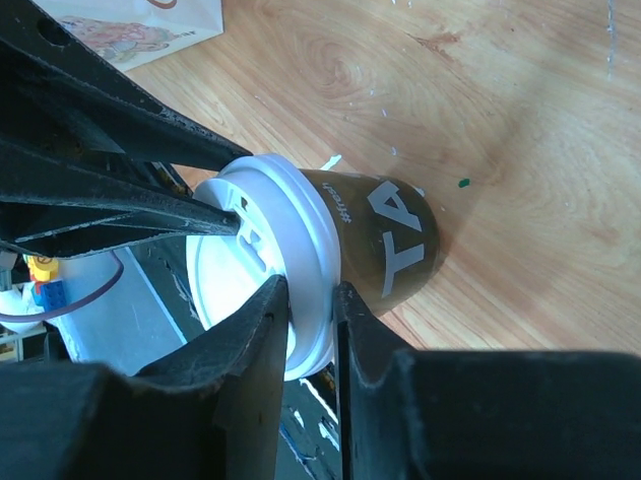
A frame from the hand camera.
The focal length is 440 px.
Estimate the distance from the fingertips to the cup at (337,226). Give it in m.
0.024 m
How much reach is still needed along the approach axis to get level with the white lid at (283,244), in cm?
0.6 cm
